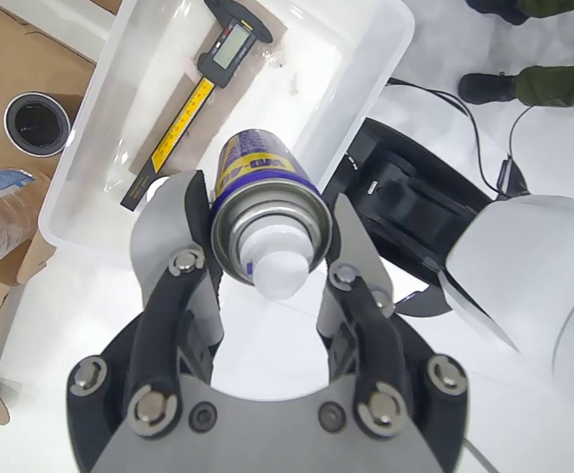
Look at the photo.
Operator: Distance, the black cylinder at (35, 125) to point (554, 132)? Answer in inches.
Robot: 67.3in
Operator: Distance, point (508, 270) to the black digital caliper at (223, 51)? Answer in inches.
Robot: 17.3in
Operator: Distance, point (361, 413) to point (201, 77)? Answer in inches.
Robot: 12.4in
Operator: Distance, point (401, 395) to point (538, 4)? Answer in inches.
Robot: 52.7in
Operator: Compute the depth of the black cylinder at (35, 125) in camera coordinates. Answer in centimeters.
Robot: 22.2cm
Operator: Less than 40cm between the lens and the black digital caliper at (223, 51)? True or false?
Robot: true
